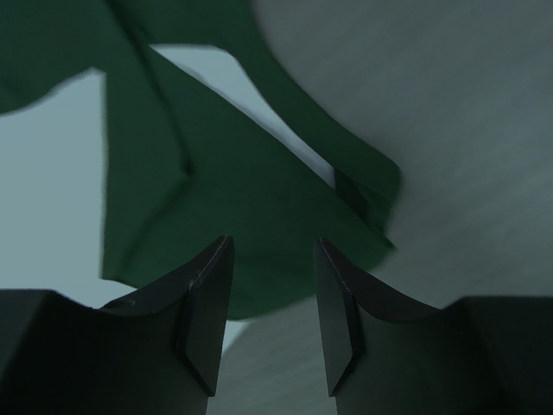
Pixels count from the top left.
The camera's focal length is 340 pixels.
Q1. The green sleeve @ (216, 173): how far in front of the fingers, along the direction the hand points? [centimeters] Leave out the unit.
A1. 10.9

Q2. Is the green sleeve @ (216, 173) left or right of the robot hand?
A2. left

